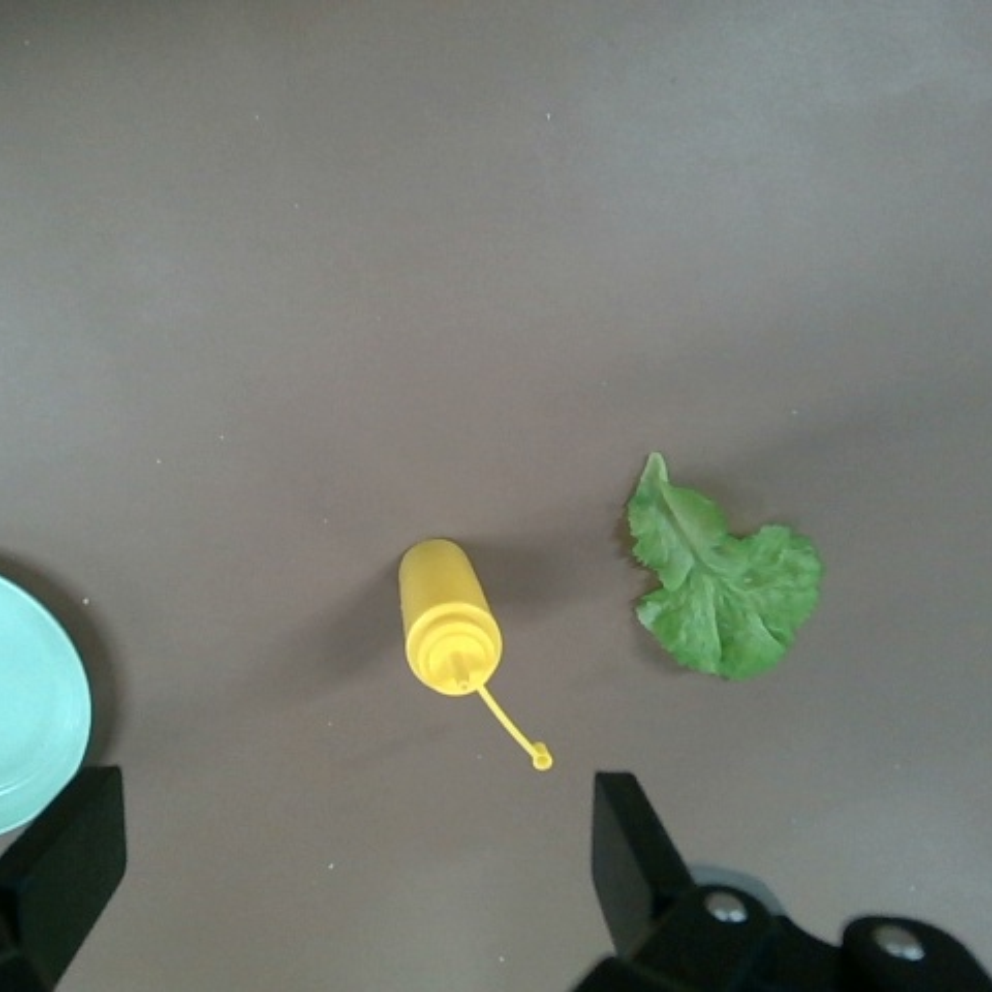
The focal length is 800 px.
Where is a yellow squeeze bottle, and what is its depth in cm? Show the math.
Location: (451, 635)
Edges: (421, 681), (502, 648)
Span in the image = sqrt((502 - 421)^2 + (681 - 648)^2) = 87 px
Actual span: about 4.2 cm
Distance = focal length * actual span / span in the image = 800 * 4.2 / 87 = 38.6 cm
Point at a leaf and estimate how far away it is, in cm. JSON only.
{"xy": [732, 600], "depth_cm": 54.0}
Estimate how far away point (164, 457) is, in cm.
50.6
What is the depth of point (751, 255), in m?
0.500
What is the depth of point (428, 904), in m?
0.586
